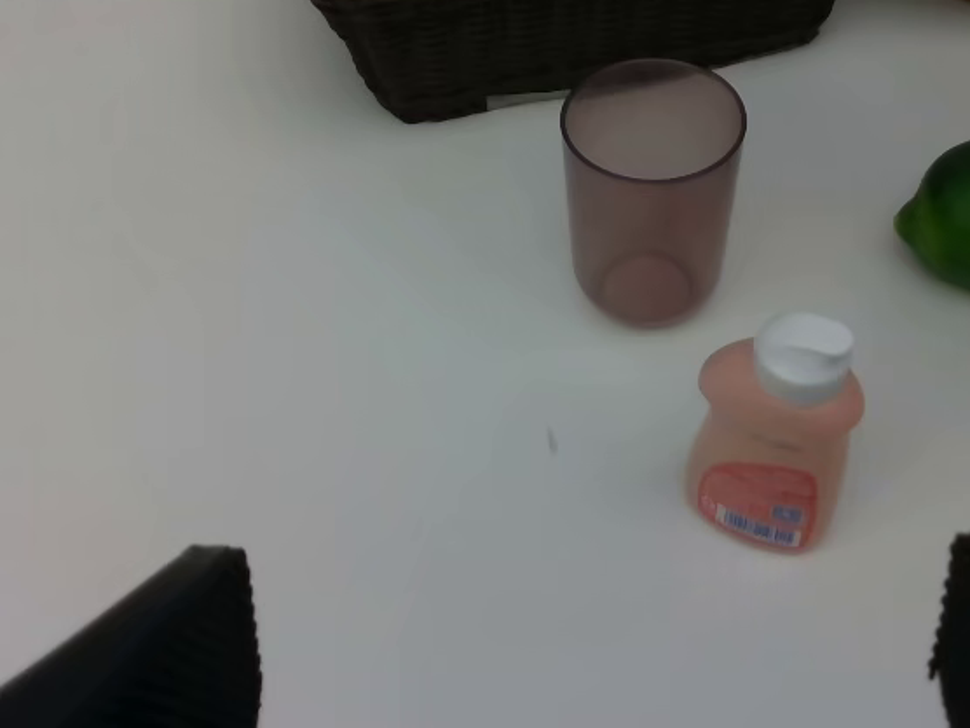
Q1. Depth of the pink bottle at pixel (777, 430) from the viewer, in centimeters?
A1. 32.6cm.

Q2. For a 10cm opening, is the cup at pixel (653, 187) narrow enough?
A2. Yes.

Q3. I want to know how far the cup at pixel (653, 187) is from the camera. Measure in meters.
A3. 0.372m.

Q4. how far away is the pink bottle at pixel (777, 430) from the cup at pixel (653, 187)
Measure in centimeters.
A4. 9.9cm.

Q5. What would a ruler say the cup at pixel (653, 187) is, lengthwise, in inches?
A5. 4.4in.

